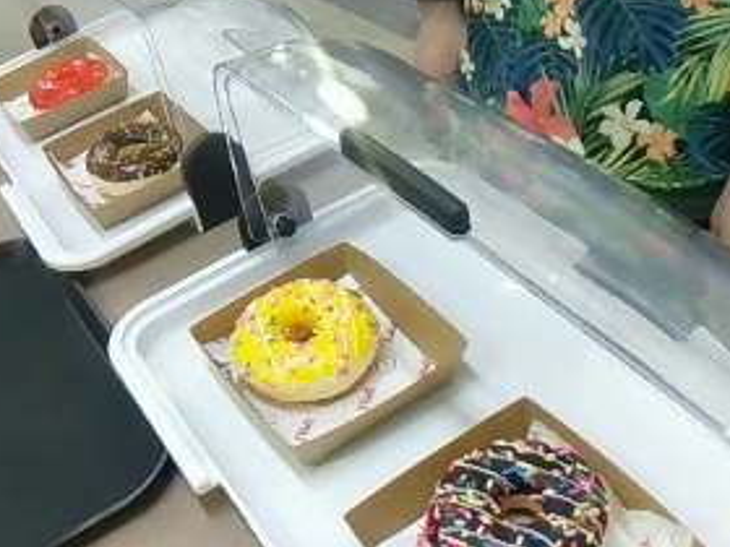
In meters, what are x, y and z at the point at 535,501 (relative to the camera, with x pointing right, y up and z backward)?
(0.082, -0.107, -0.437)

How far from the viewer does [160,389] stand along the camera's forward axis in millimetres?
577

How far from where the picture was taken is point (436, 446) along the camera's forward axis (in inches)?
20.73

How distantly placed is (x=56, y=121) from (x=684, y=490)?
0.692 metres

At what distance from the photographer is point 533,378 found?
0.542 m

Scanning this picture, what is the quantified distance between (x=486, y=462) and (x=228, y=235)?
33.2 cm

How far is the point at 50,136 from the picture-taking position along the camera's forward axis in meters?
0.894

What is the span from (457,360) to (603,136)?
222 mm

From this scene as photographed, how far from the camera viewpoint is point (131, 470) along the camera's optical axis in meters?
0.555

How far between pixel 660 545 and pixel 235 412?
26.8cm

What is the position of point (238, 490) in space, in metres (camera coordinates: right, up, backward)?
(-0.070, -0.122, -0.519)

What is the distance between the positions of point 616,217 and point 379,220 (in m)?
0.295

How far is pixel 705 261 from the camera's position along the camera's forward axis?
37.4 cm

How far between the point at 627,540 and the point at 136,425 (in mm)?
314

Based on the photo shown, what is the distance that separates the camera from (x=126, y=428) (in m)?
0.586

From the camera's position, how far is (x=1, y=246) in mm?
775

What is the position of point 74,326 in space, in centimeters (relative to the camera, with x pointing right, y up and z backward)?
(-21.3, -3.8, -67.5)

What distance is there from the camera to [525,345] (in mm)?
566
